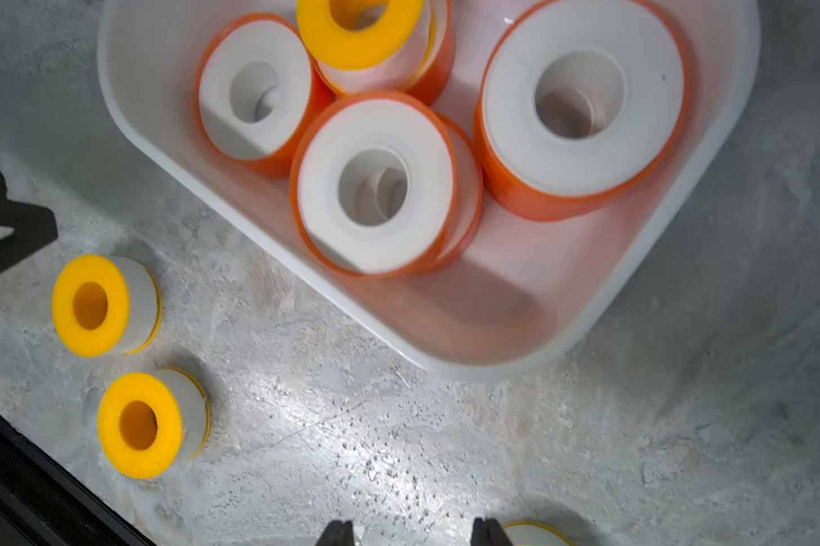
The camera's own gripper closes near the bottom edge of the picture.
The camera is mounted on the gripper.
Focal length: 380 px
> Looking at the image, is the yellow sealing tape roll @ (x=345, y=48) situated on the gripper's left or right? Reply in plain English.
Looks like left.
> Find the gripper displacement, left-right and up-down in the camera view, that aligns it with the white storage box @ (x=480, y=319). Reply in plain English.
I'd say 3.9 centimetres to the right and 0.3 centimetres up.
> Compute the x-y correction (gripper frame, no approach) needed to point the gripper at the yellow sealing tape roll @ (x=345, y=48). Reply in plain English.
In the tool frame, pointing the fingers straight at the yellow sealing tape roll @ (x=345, y=48) calls for a shift of 2.6 centimetres to the left and 11.4 centimetres up.
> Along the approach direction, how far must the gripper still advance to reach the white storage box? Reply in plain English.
11.3 centimetres or so.
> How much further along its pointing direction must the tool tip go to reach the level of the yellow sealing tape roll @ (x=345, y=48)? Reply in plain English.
I'd say 13.4 centimetres.
